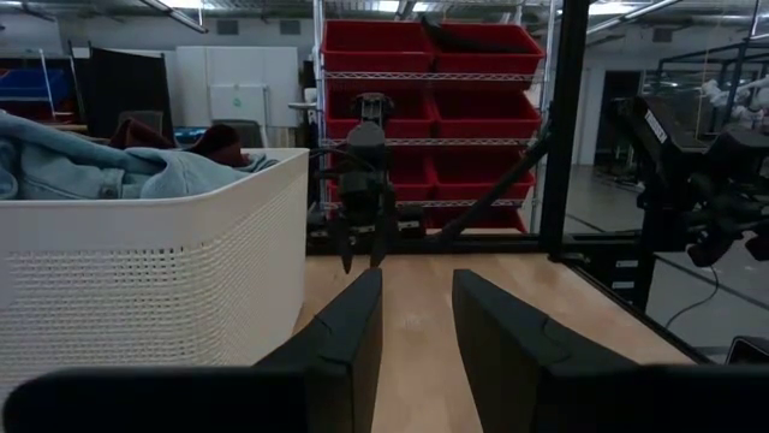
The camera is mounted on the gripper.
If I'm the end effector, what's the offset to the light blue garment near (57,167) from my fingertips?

22.2 cm left; 0.3 cm up; 14.6 cm forward.

